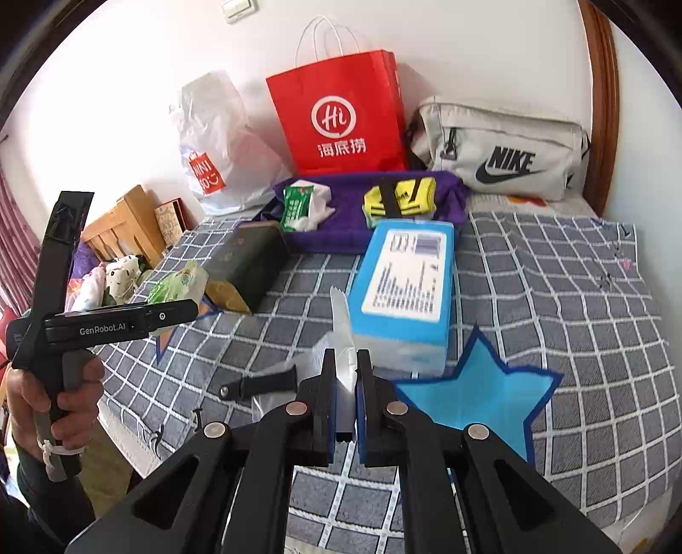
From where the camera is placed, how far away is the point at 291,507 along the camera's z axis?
0.504 ft

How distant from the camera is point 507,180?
1.223 ft

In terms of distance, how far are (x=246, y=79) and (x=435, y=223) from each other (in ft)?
1.910

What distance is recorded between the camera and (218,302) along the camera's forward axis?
1.068 ft

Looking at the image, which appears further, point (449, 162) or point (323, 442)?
point (449, 162)

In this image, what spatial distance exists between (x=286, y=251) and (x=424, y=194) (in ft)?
0.680

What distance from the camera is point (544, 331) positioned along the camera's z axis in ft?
0.663

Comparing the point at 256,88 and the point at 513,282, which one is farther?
the point at 256,88

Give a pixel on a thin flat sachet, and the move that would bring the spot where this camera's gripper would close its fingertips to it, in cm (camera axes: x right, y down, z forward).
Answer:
(341,324), offset (-0.4, -1.9, 0.7)

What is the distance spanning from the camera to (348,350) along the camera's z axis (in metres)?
0.117

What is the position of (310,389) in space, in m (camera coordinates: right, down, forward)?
(-0.013, 0.036, 0.090)

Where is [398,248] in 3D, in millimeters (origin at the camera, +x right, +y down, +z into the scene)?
(52, -41, 256)

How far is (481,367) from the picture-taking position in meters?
0.208

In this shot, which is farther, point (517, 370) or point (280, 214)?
point (280, 214)

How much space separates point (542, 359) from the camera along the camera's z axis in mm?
184

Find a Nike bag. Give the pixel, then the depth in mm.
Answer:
[503,149], 343 mm

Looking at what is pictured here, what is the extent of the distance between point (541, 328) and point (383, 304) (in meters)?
0.164

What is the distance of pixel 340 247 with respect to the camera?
35.0 cm

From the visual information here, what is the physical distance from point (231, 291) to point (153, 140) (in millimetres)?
798
